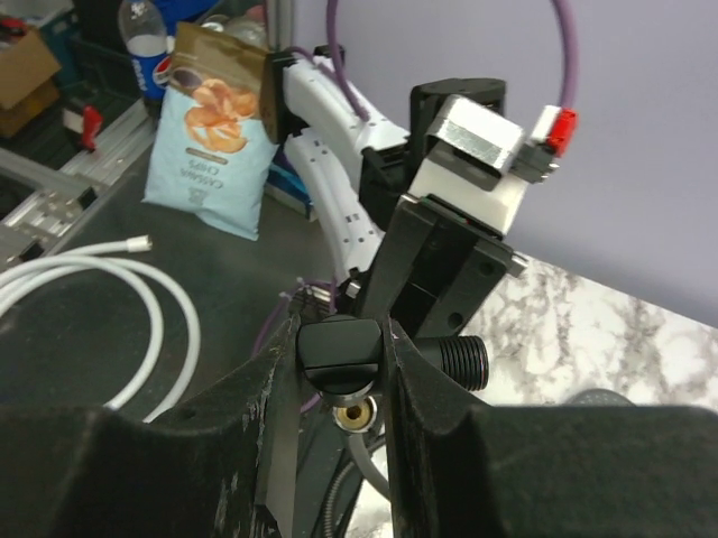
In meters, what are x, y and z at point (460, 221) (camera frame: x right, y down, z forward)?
(0.054, -0.028, 0.243)

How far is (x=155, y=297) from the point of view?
2.019 feet

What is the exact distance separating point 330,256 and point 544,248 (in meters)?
0.388

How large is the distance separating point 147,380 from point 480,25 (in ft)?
1.998

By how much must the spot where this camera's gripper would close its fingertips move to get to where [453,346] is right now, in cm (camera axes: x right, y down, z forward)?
(3.8, 0.7, 0.5)

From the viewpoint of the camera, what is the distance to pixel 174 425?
2.56 inches

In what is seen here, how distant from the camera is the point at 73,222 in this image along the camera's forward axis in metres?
0.665

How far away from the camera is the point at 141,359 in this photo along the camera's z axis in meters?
0.569

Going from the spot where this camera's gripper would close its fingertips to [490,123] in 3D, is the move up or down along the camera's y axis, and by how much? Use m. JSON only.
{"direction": "up", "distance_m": 0.087}

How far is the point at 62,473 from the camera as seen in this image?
3.4 cm

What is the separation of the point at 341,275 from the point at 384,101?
0.298m

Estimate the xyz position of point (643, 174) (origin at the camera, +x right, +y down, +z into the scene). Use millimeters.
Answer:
(396, -137, 614)

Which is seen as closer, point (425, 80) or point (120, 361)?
point (120, 361)

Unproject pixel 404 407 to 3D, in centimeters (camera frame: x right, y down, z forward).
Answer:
(0.8, 2.5, 8.1)

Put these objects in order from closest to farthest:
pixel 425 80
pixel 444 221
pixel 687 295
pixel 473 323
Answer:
1. pixel 444 221
2. pixel 425 80
3. pixel 473 323
4. pixel 687 295

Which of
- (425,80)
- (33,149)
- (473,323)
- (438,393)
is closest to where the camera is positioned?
(438,393)

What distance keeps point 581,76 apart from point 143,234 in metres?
0.650

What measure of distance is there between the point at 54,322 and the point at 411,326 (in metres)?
0.530

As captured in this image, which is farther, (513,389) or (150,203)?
(150,203)

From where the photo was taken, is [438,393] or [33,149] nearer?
[438,393]

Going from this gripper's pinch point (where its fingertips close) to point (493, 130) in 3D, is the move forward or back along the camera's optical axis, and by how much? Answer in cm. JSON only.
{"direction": "forward", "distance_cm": 5.1}

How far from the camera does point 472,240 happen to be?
240 mm

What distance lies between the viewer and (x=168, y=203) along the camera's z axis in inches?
26.75

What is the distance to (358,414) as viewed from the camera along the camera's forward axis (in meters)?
0.230

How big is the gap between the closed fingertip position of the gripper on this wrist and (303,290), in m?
0.516

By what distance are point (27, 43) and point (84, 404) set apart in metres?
1.613

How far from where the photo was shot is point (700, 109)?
0.524 metres
